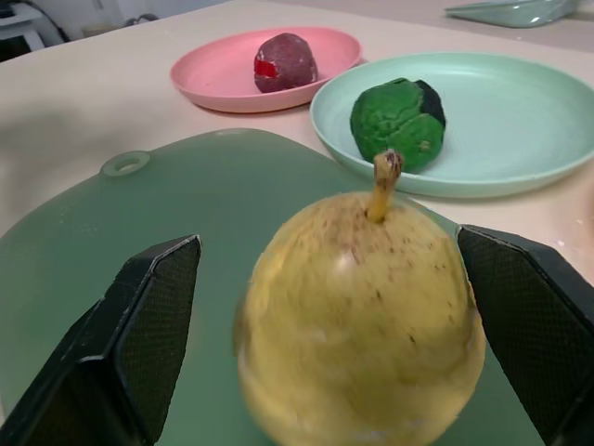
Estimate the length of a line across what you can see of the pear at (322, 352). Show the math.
Real span ≈ 6.3 cm
Edge pixels: (247, 402), (463, 261)
Span in the image = √((463 - 247)² + (402 - 261)²) = 258 px
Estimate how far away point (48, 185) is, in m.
0.272
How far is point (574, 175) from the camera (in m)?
0.215
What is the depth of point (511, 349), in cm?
7.6
